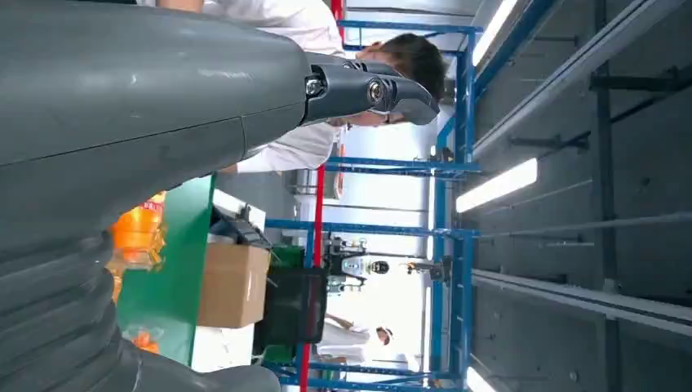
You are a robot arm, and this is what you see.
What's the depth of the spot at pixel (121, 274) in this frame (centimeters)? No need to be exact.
About 58 centimeters
